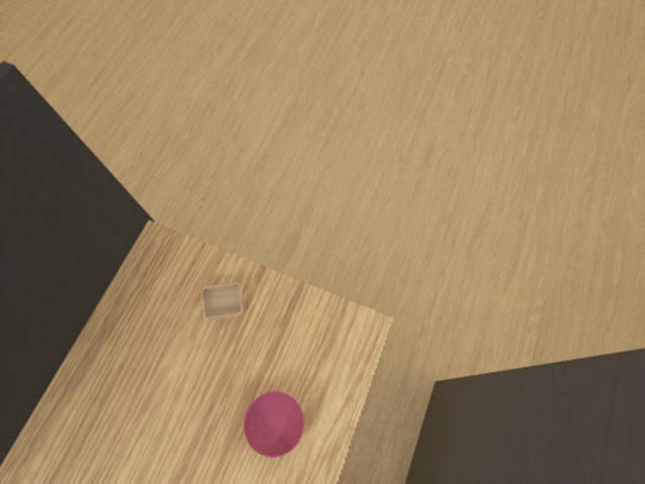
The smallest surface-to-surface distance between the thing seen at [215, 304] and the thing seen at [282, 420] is 19.7 cm.
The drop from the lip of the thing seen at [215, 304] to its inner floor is 1.5 cm.
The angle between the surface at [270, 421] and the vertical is 90 deg.
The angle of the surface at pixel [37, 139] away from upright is 0 deg.
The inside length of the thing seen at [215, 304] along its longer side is 8.7 cm.
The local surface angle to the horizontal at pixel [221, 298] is 0 deg.
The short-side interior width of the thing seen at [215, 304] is 7.3 cm.
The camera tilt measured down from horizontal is 69 deg.
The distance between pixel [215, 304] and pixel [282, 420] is 32.1 cm.
